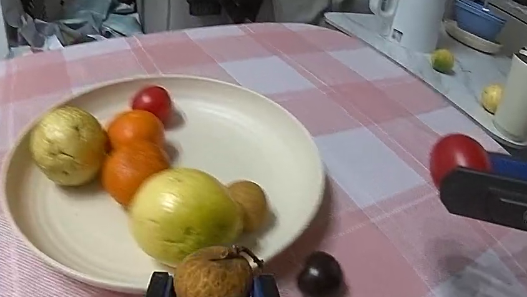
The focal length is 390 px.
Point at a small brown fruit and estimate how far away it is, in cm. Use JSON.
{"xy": [212, 284], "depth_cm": 11.1}
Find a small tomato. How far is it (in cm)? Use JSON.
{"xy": [152, 101], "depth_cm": 27.1}
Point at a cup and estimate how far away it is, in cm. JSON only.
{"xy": [523, 94], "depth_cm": 42.7}
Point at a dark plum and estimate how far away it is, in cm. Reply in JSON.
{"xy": [320, 276], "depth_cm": 17.6}
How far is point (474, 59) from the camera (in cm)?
75.6
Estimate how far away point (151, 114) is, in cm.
24.6
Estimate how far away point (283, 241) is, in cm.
18.1
